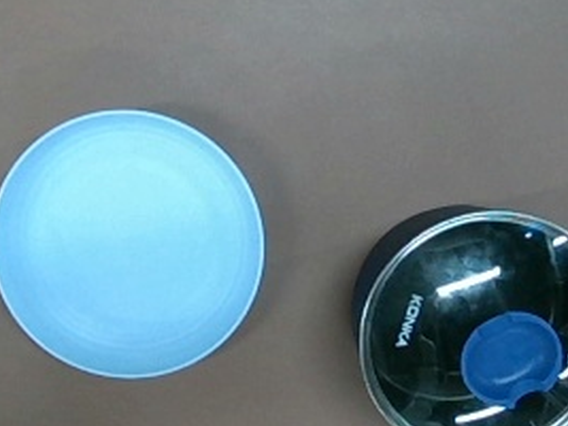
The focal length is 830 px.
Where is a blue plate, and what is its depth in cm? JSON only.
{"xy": [126, 224], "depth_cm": 61.4}
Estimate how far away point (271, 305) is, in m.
0.629
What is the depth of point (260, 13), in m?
0.591
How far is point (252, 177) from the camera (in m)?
0.613
